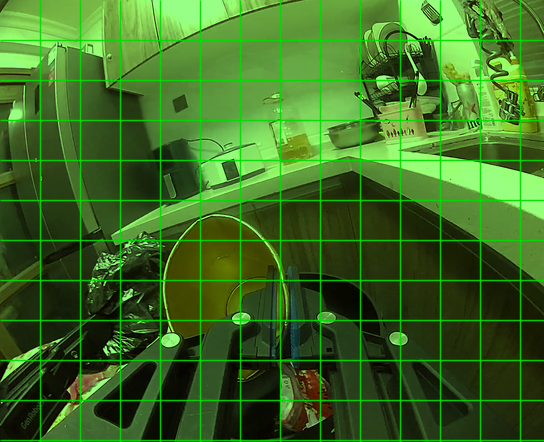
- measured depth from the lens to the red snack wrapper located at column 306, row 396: 0.288 m
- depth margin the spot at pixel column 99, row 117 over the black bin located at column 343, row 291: 0.574 m
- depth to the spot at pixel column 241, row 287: 0.132 m
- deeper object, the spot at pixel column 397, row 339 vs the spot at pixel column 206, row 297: the spot at pixel column 206, row 297
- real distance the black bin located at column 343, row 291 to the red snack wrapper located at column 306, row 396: 0.209 m
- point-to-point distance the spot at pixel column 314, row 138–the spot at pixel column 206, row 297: 1.193 m
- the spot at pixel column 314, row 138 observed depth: 1.178 m
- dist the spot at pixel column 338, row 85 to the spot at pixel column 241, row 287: 1.291 m
